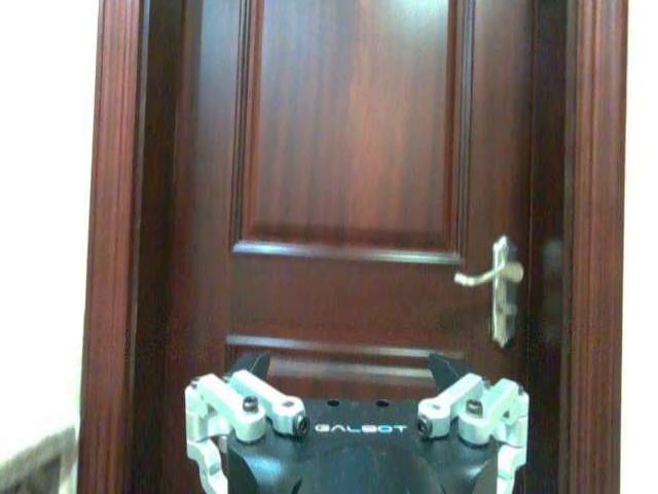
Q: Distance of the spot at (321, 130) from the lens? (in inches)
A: 24.4
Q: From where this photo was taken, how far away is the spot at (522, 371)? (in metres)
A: 0.589
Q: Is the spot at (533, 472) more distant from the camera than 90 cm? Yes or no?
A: no
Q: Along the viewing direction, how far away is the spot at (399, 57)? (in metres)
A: 0.616
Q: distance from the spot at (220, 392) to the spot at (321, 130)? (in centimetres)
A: 52.5
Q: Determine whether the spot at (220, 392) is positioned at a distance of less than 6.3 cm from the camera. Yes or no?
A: no
